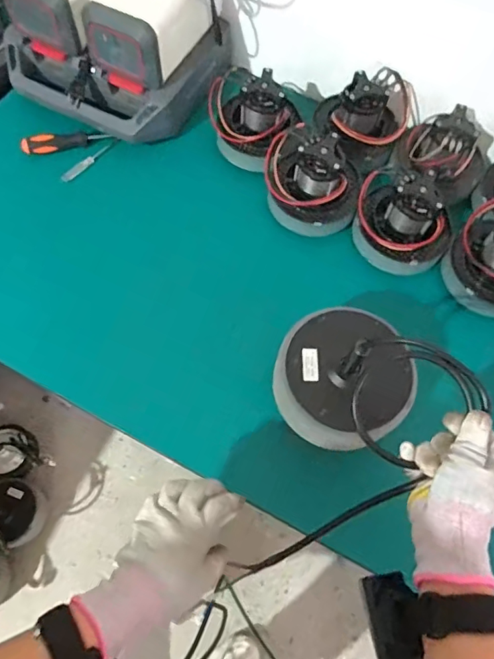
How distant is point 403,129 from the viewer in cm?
70.8

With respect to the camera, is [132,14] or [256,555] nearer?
[132,14]

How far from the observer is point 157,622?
1.223 ft

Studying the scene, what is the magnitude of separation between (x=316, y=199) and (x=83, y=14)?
38.7 centimetres

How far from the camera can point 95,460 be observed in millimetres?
1274

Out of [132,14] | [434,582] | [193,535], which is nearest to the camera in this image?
[434,582]

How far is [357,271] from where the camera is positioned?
2.224 feet

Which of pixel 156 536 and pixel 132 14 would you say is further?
pixel 132 14

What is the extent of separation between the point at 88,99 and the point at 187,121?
0.508 feet

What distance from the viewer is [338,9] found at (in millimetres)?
688

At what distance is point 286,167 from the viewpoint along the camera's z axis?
0.702m

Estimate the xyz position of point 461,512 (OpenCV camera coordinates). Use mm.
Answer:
(155, 131, 359)

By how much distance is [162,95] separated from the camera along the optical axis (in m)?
0.692

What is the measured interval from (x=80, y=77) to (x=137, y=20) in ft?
0.476

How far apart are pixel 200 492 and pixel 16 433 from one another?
86.6cm

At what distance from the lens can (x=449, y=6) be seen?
2.053ft

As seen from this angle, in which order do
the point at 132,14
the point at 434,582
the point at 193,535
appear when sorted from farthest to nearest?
the point at 132,14
the point at 193,535
the point at 434,582

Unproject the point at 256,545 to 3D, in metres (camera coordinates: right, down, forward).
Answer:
(0.023, 0.524, 1.218)

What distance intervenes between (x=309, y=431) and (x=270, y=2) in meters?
0.618

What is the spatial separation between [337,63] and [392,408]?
1.778ft

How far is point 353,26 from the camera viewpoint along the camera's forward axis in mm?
695

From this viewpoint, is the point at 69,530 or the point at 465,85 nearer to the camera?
the point at 465,85

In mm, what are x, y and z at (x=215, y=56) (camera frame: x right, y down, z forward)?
(-48, -420, 755)
